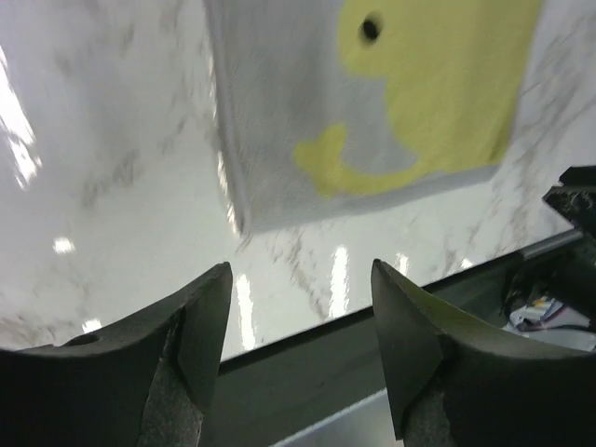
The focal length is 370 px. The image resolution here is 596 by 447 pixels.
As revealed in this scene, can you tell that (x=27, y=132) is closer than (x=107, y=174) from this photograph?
Yes

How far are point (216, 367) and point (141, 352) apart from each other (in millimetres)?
64

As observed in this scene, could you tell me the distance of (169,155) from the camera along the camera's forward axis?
0.191 m

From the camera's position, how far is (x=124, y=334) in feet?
0.251

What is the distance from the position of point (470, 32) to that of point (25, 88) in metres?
0.261

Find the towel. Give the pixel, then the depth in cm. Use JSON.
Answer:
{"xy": [279, 130], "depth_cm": 21.4}

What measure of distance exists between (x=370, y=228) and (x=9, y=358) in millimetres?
259

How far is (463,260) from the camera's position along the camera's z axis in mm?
370

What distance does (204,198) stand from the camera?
211 millimetres

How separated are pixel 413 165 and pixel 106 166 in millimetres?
207

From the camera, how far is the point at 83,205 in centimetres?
18.2

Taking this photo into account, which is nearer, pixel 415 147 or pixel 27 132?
pixel 27 132

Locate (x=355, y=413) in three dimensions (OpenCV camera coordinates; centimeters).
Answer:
(5.7, 20.7, 39.8)

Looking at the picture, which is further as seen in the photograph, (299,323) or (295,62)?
(299,323)

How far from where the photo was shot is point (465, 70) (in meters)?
0.259

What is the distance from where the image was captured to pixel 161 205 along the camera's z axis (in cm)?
20.1

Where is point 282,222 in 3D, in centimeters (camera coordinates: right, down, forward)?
(-1.4, -0.2, 24.4)

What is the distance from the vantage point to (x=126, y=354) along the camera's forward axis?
0.208 feet
